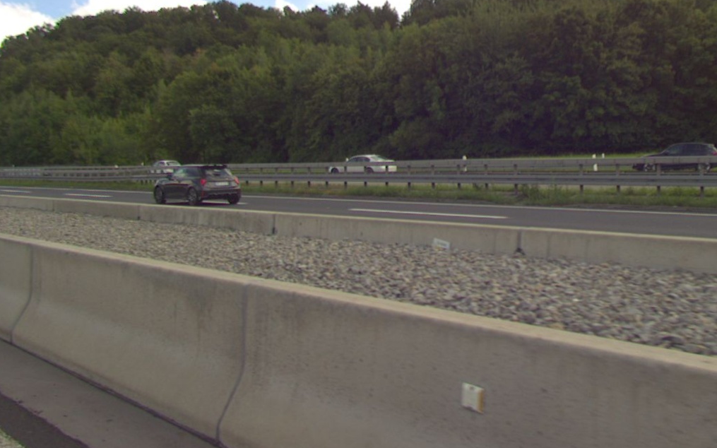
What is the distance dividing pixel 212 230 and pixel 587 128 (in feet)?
198

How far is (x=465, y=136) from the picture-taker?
6532cm

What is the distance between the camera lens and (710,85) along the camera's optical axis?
5821 cm

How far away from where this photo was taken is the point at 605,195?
21912 millimetres

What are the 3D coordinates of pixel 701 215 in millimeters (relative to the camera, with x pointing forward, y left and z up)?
(16825, -8585, 168)

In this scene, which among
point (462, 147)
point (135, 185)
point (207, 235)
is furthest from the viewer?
point (462, 147)

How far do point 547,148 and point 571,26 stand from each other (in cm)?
1129

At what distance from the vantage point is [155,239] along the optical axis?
27.9 feet

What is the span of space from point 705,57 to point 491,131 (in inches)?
792

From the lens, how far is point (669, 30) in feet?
200

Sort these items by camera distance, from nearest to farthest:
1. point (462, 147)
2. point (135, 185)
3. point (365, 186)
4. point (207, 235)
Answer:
point (207, 235) → point (365, 186) → point (135, 185) → point (462, 147)

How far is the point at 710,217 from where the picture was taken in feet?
52.7

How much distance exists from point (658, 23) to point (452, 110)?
2047 cm

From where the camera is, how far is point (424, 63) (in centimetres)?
6658

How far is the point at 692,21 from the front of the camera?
61354 mm

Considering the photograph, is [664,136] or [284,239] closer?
[284,239]

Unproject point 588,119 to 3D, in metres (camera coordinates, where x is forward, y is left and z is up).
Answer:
(58.86, -19.98, 8.71)

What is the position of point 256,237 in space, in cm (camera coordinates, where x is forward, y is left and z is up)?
(788, 108, -13)

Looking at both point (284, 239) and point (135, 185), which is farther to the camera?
point (135, 185)

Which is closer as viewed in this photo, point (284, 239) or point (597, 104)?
point (284, 239)

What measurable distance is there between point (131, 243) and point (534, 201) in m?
17.4

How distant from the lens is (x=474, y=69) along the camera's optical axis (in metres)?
64.9

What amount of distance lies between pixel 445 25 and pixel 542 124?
46.0ft
